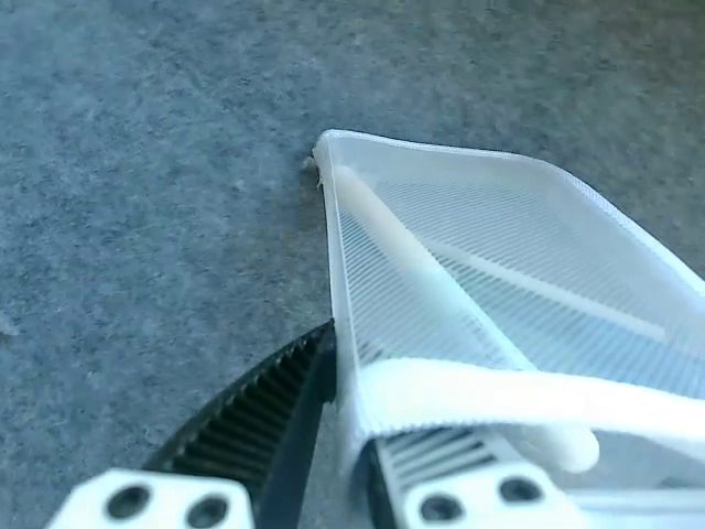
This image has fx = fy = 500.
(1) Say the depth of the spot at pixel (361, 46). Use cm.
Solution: Somewhere near 29.4 cm.
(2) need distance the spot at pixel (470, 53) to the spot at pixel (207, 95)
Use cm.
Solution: Approximately 15.7 cm.
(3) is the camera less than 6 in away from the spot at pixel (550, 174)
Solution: nope
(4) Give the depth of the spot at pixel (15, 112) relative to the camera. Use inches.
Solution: Its depth is about 10.4 in.
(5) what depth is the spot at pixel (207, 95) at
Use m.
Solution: Close to 0.278 m.
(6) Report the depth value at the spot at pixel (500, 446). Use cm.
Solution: 9.0 cm from the camera.
